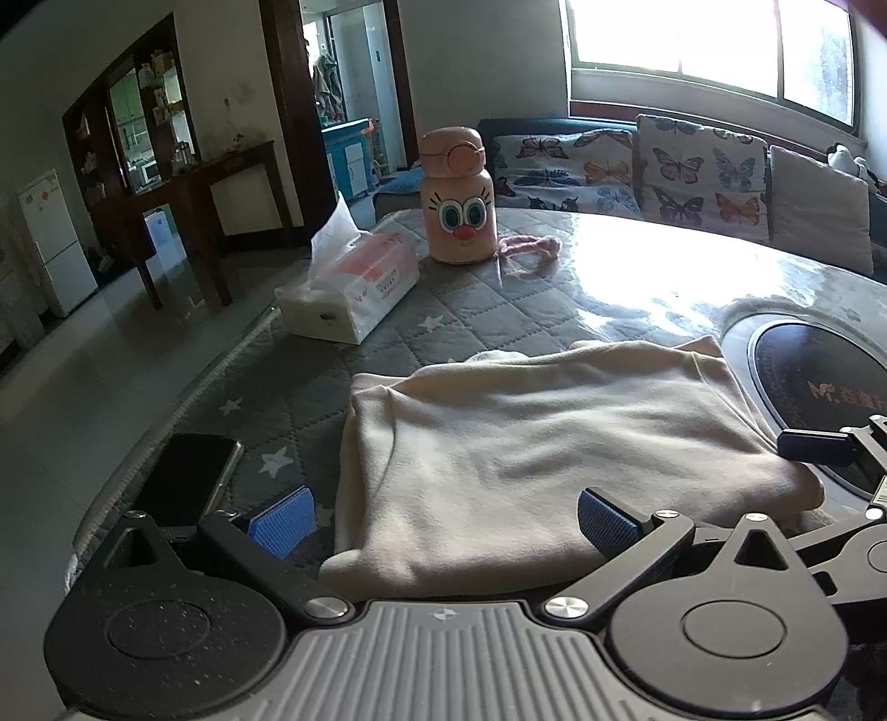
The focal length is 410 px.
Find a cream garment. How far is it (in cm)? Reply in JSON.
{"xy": [466, 464], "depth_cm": 22.4}
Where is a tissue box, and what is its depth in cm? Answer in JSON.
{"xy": [340, 304], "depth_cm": 32.8}
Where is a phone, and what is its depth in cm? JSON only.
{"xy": [183, 489], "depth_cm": 23.6}
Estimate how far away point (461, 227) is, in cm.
41.9
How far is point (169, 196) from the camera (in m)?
1.817
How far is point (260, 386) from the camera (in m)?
0.329
